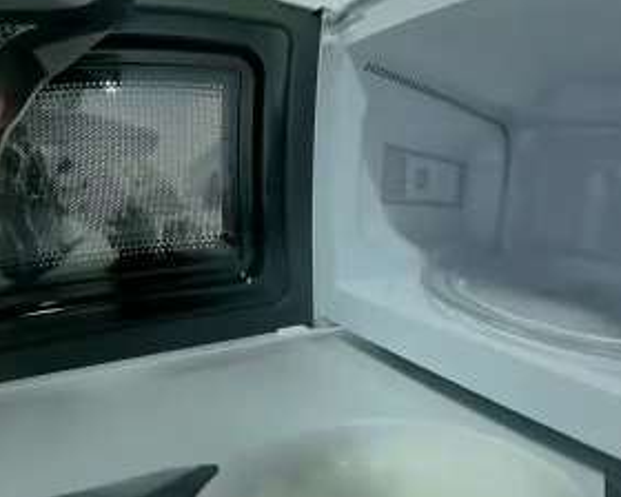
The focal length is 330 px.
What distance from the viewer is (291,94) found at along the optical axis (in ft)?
0.742

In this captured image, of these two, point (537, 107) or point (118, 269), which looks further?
point (537, 107)

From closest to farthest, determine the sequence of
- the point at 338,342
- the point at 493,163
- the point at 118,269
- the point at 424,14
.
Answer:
1. the point at 424,14
2. the point at 118,269
3. the point at 338,342
4. the point at 493,163

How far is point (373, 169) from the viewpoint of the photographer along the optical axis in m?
0.289

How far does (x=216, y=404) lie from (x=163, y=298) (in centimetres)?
8.2

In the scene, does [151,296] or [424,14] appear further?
[151,296]

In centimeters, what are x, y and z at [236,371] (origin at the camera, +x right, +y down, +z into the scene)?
(-4.9, 7.6, 20.8)

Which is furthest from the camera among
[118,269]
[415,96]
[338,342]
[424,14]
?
[415,96]

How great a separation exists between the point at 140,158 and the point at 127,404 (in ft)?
0.470

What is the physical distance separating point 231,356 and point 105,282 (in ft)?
0.306

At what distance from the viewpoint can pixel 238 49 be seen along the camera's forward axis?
0.690 ft

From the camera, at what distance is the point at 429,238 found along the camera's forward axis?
1.080ft

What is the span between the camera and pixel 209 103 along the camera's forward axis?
22.1 centimetres

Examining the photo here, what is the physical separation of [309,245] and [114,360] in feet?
0.497

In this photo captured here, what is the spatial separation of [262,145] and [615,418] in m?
0.252

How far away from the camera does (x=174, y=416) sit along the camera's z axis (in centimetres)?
16.5

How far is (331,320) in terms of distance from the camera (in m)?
0.250

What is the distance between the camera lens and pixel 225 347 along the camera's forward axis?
0.237 metres

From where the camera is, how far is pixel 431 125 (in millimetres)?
306

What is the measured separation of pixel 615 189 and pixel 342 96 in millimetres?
296

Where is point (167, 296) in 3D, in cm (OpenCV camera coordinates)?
(-9.4, 2.8, 22.2)

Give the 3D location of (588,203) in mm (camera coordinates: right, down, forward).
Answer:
(297, -65, 290)

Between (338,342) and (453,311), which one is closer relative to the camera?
(453,311)
